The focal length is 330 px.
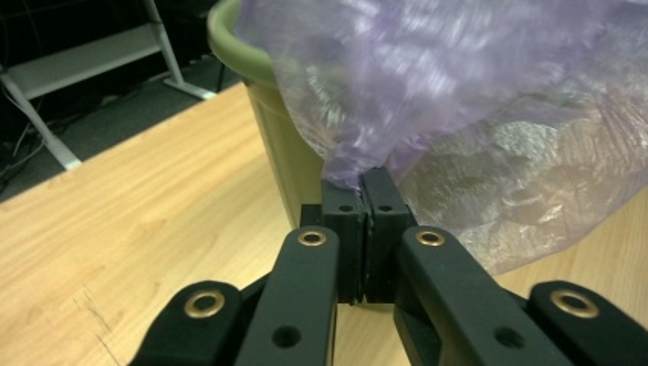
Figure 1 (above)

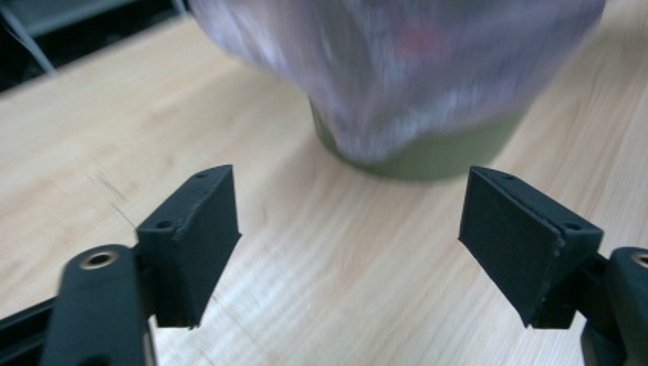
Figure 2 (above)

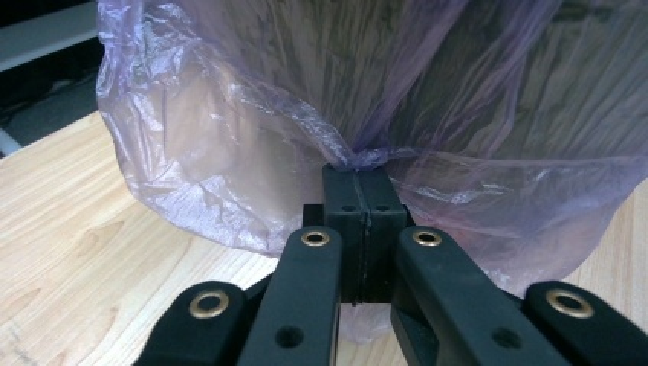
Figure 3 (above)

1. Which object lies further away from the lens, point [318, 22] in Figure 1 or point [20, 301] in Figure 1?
Point [20, 301] in Figure 1
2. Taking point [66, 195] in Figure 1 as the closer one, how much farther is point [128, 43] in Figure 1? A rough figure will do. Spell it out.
One hundred forty centimetres
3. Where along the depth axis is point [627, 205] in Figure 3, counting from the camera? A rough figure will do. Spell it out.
Twenty-six centimetres
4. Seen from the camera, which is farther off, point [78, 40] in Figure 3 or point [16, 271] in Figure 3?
Point [78, 40] in Figure 3
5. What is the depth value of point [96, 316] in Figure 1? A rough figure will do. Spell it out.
Twenty-six centimetres
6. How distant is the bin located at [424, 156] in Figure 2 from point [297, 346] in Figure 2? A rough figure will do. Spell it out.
Fourteen centimetres
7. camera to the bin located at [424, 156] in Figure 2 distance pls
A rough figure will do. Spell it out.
Twenty-one centimetres
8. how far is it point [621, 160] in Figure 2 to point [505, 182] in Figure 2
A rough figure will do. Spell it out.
Twenty-two centimetres
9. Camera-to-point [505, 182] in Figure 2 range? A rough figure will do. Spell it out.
Nine centimetres
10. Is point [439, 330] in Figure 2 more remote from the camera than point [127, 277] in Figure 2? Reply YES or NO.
YES
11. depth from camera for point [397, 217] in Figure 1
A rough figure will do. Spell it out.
Eight centimetres
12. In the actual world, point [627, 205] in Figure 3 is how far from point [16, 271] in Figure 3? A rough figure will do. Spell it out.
Forty-six centimetres
